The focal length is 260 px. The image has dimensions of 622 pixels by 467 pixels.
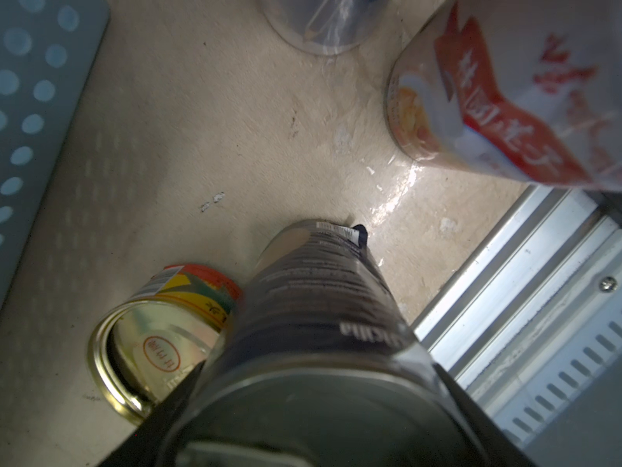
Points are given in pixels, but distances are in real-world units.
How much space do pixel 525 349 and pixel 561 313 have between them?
31 millimetres

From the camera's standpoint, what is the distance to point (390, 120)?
12.6 centimetres

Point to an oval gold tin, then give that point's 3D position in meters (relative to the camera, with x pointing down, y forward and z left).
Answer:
(153,343), at (0.046, 0.121, 0.070)

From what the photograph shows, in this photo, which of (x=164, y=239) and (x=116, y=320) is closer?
(x=116, y=320)

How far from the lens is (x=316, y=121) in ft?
0.44

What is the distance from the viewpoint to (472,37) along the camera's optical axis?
6.1cm

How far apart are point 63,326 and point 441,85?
22.5 cm

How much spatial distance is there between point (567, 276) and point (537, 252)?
27 mm

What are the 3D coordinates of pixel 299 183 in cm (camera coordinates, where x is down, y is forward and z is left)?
(-2.6, 14.1, 0.6)

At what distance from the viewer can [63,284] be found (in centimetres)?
15.5

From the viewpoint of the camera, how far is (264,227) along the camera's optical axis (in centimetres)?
14.7

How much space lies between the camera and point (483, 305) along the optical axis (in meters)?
0.16

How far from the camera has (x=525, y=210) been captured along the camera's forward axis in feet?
0.48

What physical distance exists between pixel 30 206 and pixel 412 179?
0.639ft

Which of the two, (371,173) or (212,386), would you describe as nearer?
(212,386)

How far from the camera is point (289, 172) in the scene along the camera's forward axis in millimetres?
140

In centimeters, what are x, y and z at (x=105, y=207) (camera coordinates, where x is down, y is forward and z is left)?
(-1.3, 14.4, 10.9)

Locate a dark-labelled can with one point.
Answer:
[314,291]
